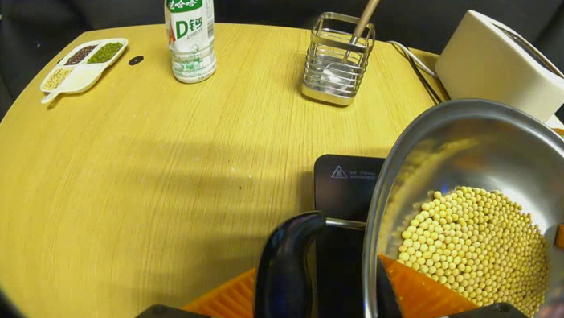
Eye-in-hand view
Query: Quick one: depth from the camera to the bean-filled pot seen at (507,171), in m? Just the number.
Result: 0.189
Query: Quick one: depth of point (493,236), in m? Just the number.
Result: 0.164
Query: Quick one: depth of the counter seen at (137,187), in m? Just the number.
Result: 0.243
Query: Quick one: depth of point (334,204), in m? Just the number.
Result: 0.189
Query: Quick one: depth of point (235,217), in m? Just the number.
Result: 0.230
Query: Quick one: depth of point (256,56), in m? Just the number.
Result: 0.392
